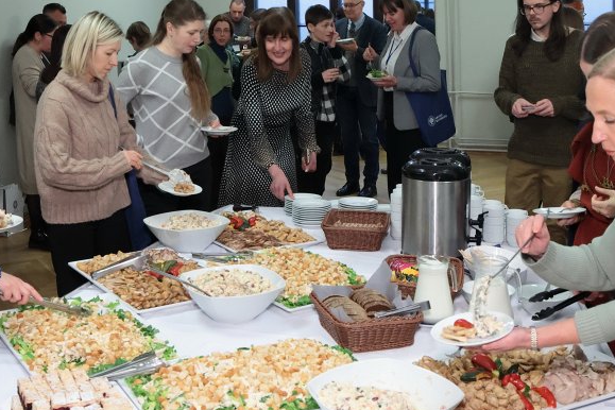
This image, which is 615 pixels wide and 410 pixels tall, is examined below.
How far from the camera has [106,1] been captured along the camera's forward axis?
789cm

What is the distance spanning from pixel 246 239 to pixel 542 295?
3.47 feet

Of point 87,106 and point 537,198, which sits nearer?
point 87,106

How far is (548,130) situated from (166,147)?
5.38 ft

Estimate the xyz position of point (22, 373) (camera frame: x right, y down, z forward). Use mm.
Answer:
(-602, 356, 1973)

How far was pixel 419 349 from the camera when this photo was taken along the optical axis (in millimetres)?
2050

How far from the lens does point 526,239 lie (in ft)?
6.03

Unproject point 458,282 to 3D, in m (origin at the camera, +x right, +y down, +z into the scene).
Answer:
(0.39, 0.20, 2.35)

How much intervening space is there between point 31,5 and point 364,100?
261 centimetres

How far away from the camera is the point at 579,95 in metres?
3.98

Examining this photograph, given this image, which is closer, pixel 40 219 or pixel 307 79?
pixel 307 79

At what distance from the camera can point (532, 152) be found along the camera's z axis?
393 cm

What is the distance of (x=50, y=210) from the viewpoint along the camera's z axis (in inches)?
119

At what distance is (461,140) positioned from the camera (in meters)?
9.61

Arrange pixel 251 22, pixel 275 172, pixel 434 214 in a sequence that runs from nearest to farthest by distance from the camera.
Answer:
pixel 434 214, pixel 275 172, pixel 251 22

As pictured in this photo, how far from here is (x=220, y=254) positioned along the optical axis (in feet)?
9.47

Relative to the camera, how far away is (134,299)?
238 cm

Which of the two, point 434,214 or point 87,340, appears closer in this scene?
point 87,340

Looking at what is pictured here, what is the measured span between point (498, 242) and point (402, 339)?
1.05 metres

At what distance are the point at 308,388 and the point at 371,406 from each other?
0.13 meters

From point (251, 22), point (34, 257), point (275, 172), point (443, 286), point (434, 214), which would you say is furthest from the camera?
point (251, 22)

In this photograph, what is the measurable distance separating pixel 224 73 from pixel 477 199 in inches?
126

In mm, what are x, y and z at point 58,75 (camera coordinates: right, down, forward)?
(-808, -421, 2983)
